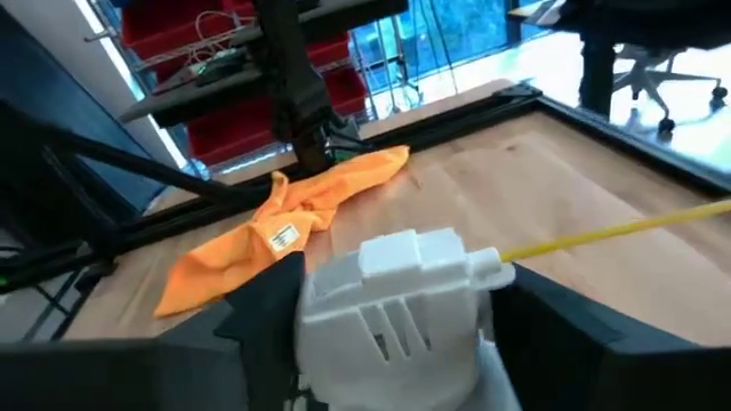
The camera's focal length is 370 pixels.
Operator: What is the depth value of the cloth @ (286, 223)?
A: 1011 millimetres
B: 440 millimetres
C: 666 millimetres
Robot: B
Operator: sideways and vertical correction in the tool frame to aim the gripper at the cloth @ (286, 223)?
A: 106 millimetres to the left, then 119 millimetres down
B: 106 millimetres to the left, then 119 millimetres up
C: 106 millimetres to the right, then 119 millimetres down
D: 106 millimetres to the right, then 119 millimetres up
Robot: A
